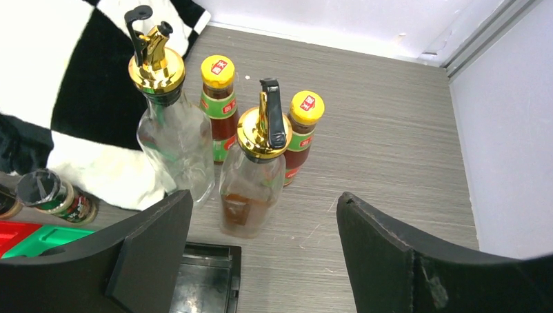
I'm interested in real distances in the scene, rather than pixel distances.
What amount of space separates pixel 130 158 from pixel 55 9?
178mm

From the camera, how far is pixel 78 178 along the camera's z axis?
349mm

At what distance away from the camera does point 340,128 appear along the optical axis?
51.2cm

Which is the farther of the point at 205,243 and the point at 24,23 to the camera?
the point at 205,243

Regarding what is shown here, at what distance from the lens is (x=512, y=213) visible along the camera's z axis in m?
0.459

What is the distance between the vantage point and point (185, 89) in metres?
0.492

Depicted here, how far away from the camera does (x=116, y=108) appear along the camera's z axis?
13.70 inches

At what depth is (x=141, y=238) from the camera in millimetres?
91

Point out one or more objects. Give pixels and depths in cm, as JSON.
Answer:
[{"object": "black tray", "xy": [203, 282], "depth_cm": 37.8}]

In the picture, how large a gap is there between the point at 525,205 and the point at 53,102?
2.059 ft

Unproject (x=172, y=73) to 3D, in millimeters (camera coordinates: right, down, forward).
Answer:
(-67, -54, 192)

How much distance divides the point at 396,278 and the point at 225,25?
0.583 m

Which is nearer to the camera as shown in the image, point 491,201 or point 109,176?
point 109,176

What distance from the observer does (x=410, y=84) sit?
0.580 m

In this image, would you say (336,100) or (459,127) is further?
(459,127)

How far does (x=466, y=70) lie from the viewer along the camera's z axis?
60.3cm

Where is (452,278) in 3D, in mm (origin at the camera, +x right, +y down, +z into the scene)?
(34, 24, 58)

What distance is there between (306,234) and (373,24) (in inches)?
16.09
